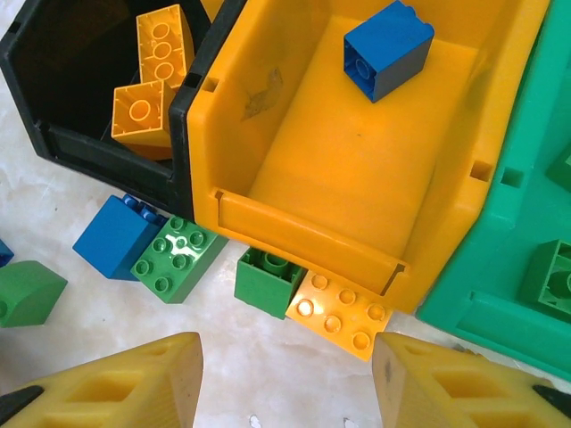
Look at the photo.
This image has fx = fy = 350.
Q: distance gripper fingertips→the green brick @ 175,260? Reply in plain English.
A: I estimate 0.124 m.
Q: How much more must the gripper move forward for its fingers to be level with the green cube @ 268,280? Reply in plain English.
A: Something like 0.079 m.
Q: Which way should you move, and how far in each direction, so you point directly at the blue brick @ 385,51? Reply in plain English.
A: The move is 0.055 m to the right and 0.072 m up.
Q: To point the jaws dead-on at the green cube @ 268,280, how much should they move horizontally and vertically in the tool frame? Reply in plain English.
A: The sideways and vertical offset from the gripper's axis to the green cube @ 268,280 is 0.009 m to the left and 0.034 m down.
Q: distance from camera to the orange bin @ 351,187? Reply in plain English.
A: I'd say 0.209 m.
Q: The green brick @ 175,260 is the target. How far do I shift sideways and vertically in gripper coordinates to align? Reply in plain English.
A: The in-plane displacement from the gripper axis to the green brick @ 175,260 amounts to 0.063 m to the left and 0.036 m down.
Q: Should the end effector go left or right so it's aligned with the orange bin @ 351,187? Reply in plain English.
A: Should be right.
